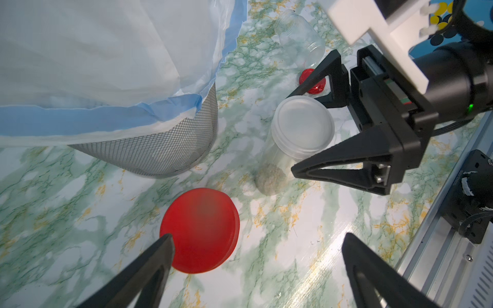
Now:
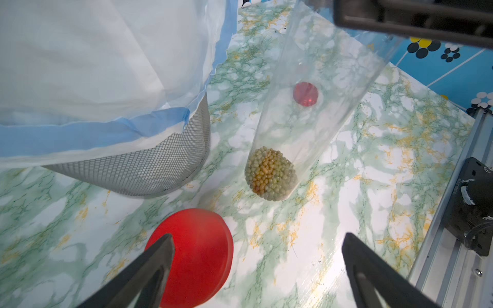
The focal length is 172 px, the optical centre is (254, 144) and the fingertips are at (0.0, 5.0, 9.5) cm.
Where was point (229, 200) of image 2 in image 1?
[235, 183]
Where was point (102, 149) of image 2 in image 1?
[124, 131]
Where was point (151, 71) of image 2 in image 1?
[168, 61]
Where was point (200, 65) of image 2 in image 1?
[211, 52]
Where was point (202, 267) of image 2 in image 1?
[211, 239]
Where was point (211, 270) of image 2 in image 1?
[219, 242]
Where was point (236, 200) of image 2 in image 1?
[241, 183]
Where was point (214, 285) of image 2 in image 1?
[222, 254]
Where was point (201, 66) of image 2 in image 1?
[211, 54]
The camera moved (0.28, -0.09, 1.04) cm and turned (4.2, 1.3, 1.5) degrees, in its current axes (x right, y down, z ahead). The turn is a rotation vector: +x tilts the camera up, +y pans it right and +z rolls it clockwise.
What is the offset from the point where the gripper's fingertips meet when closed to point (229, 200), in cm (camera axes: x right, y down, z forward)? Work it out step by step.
Same point in image 1: (235, 183)
Lens distortion: small
Without the rotation = (235, 183) rotated by (-4.2, -1.3, -1.5) degrees = (232, 197)
Parallax in x = 232 - 229 = 3 px, too small to triangulate
Depth ≈ 28.5 cm
Right of the camera ≈ -4.2 cm
Down from the camera ≈ 8.7 cm
Offset = (right, down, depth) - fingertips = (-4.2, 8.7, 28.5) - (0.0, 5.0, 9.5) = (-4.2, 3.7, 19.0) cm
Would the fingertips close on that exact spot? no
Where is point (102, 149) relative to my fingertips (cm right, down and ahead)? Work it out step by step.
Same point in image 1: (124, 131)
Lens distortion: small
Without the rotation = (124, 131) rotated by (-4.2, -1.3, -1.5) degrees = (118, 147)
Parallax in x = 118 - 102 = 16 px
Pixels from centre = 118 - 254 = -136 px
Depth = (focal length · move right - pixels from centre · move ahead) / parallax = (172 · 0.28 - (-136) · 1.04) / 16 = (48.16 - (-141.44)) / 16 = 189.6 / 16 = 11.8 cm
Right of the camera = (x - centre x) · depth / focal length = (102 - 254) · 11.8 / 172 = -10.4 cm
Down from the camera = (y - centre y) · depth / focal length = (149 - 144) · 11.8 / 172 = 0.3 cm
Offset = (right, down, depth) - fingertips = (-10.4, 0.3, 11.8) - (0.0, 5.0, 9.5) = (-10.4, -4.7, 2.3) cm
Would the fingertips close on that exact spot? no
